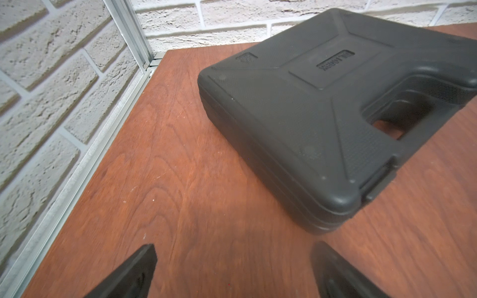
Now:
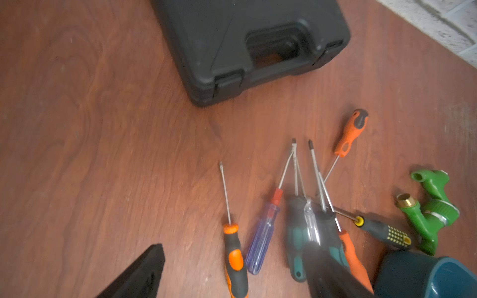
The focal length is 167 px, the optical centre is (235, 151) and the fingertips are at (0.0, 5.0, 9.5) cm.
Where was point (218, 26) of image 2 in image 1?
[319, 120]
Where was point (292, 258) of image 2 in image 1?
out of view
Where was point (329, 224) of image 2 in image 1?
out of view
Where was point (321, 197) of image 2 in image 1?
out of view
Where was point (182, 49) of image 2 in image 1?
[285, 165]
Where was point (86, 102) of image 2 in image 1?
[169, 277]
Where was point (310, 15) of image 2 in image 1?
[424, 57]
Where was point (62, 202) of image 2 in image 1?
out of view
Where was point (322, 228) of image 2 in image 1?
out of view
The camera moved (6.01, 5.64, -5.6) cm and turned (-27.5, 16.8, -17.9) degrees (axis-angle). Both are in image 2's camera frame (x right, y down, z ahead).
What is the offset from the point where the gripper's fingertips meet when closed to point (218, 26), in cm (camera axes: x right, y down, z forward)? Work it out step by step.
In image 1: (319, 120)
Lens distortion: small
With the camera's turn undone = (319, 120) rotated by (27.5, -16.8, 17.9) degrees = (292, 56)
Parallax in x = 292 - 218 = 74 px
Pixels from centre = 292 - 235 = 57 px
Depth = (focal length · move right - pixels from centre · move ahead) / parallax = (167 · 6.01 - 57 · (-5.6)) / 74 = (1003.67 - (-319.2)) / 74 = 1322.87 / 74 = 17.9 cm
Right of the camera ≈ -1.9 cm
Down from the camera ≈ -12.6 cm
Offset = (right, down, depth) - fingertips = (-1.9, -12.6, 17.9) - (0.0, 5.0, 9.5) = (-1.9, -17.6, 8.4) cm
Is that point where the fingertips would close? no
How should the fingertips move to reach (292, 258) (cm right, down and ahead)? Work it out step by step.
In image 1: out of view, so can't triangulate
Estimated depth ≈ 21.8 cm
Right of the camera ≈ 7.4 cm
Down from the camera ≈ 13.0 cm
Offset = (right, down, depth) - fingertips = (7.4, 13.0, 21.8) - (0.0, 5.0, 9.5) = (7.4, 8.0, 12.3) cm
Is that point where the fingertips would close? no
